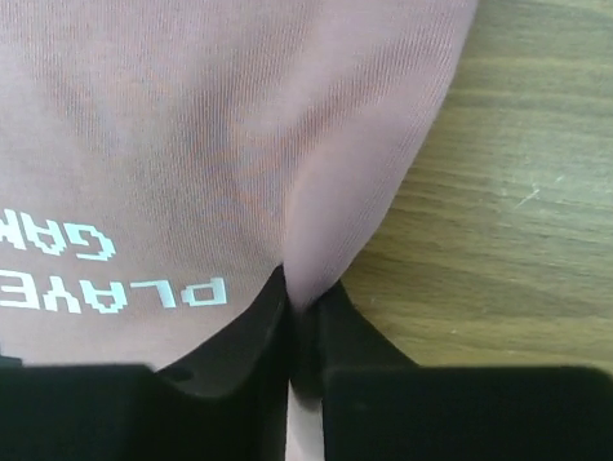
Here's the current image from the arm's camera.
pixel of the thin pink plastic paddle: Not in this picture
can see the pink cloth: YES
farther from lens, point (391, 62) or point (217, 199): Point (217, 199)
